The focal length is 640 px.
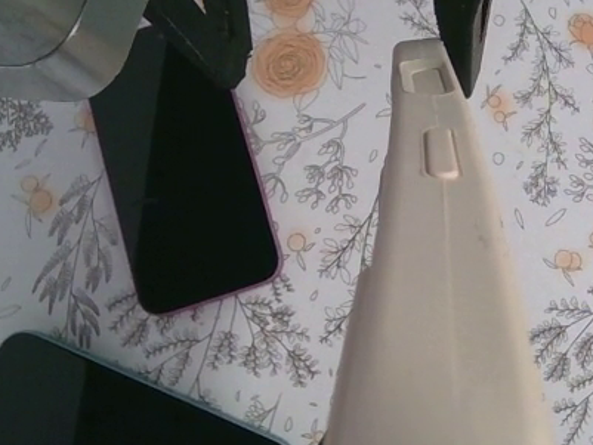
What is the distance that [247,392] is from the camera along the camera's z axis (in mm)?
314

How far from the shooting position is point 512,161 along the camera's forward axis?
316 millimetres

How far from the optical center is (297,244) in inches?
12.75

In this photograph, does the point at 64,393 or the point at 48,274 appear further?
the point at 48,274

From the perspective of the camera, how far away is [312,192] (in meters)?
0.33

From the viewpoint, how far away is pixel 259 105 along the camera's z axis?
1.119ft

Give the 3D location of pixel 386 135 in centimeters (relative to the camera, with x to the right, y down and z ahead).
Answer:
(4.7, -4.5, 32.8)

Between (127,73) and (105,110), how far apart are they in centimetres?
2.2

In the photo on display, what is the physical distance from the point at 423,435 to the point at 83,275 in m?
0.30

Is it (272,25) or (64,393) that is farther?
(272,25)

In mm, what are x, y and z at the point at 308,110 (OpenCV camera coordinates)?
(7, -59, 337)

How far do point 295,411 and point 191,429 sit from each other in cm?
4.6

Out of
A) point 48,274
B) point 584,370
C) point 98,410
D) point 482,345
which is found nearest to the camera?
point 482,345

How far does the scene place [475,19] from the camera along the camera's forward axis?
0.13 metres

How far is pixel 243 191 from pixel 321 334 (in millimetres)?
80

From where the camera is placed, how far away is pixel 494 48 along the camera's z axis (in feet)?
1.08

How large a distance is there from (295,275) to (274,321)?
0.94 inches

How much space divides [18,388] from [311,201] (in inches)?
6.18

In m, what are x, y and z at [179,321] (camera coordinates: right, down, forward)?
(-0.054, 0.047, 0.325)

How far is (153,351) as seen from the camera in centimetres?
32.4

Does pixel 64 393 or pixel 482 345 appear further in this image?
pixel 64 393

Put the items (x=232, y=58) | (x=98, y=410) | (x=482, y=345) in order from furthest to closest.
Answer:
(x=98, y=410) → (x=232, y=58) → (x=482, y=345)

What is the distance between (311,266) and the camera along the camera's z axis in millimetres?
321
